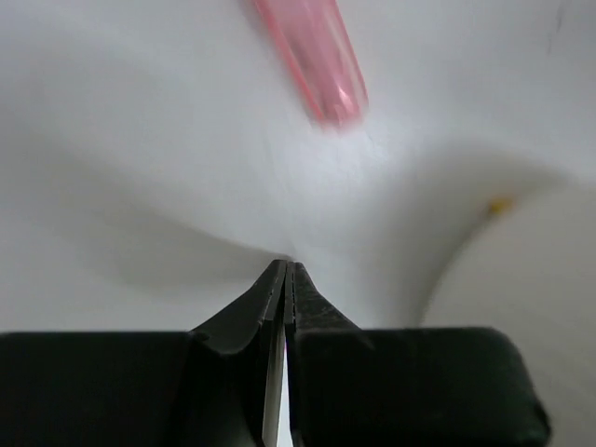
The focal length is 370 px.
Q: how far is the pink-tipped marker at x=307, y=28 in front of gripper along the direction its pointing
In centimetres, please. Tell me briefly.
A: The axial distance from the jaws to the pink-tipped marker at x=307, y=28 is 6.2 cm.
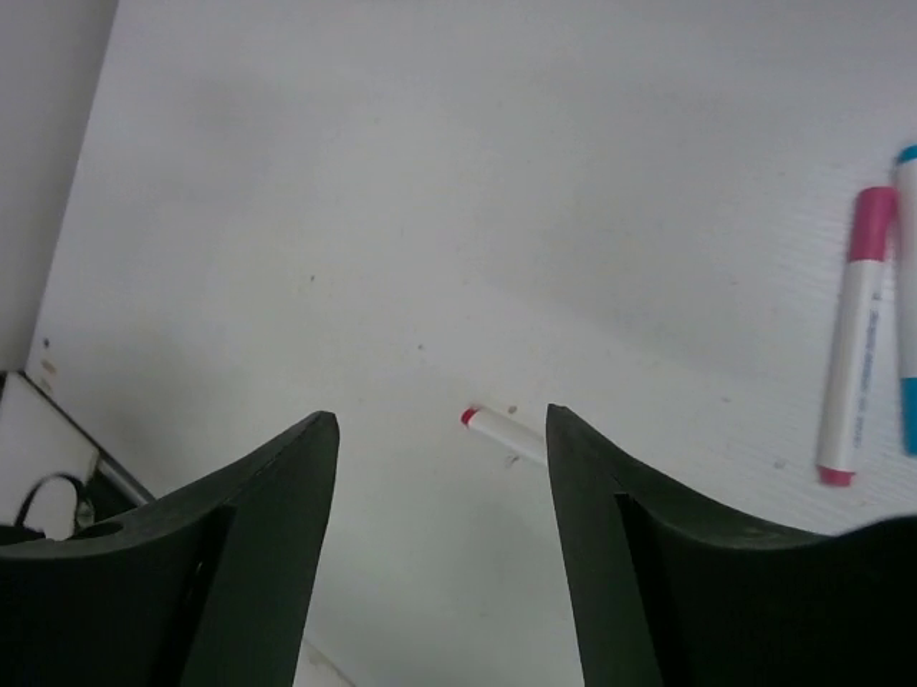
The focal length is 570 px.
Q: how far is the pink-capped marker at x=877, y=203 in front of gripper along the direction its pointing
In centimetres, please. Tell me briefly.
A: The axial distance from the jaws to the pink-capped marker at x=877, y=203 is 10.9 cm.
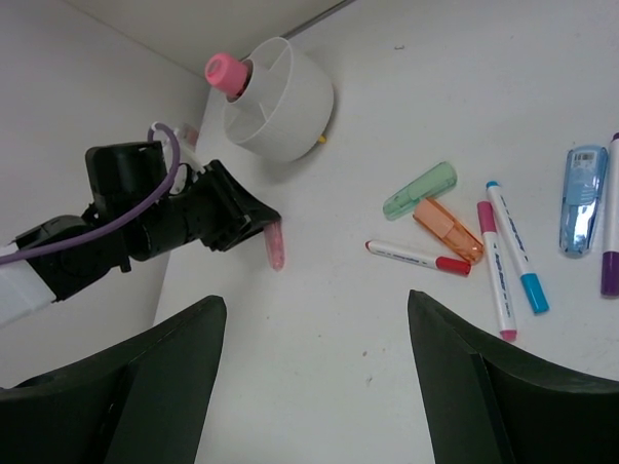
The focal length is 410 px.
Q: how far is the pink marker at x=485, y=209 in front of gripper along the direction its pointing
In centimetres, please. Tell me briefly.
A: The axial distance from the jaws to the pink marker at x=485, y=209 is 17.8 cm.
